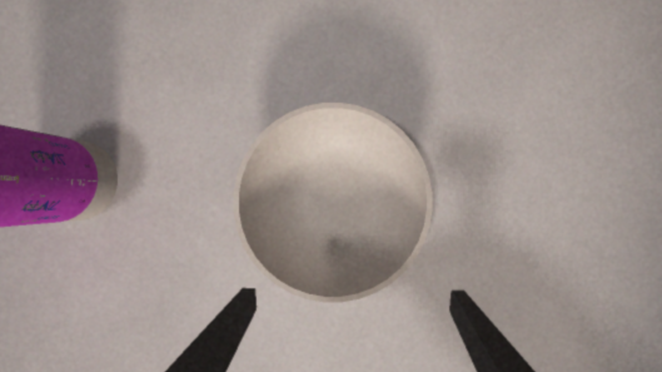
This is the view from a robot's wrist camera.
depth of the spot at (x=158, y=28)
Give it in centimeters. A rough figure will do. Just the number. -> 22
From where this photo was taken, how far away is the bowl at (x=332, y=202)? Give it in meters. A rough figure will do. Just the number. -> 0.19
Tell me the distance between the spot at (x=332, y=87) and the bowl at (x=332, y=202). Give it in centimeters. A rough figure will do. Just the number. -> 7
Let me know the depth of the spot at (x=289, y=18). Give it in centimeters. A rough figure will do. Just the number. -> 21
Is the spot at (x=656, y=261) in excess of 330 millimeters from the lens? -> No
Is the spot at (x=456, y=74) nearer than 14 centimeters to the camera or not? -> No
